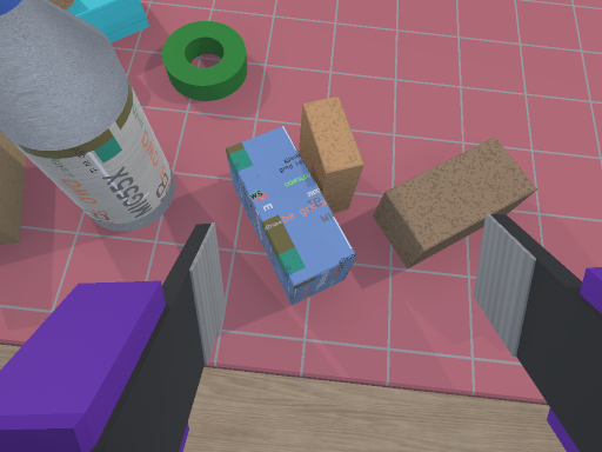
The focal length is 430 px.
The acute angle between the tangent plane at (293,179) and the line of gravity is 90 deg.
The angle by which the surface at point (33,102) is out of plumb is 30 deg.
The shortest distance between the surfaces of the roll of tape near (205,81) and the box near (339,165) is 8 cm.
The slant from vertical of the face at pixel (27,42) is 30 deg.
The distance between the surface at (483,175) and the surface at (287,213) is 14 cm.
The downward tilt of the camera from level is 68 deg.
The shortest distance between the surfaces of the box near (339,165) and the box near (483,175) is 2 cm.
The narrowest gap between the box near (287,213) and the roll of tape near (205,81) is 8 cm.
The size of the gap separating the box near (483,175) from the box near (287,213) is 4 cm.
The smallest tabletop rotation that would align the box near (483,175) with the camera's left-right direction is 29 deg.
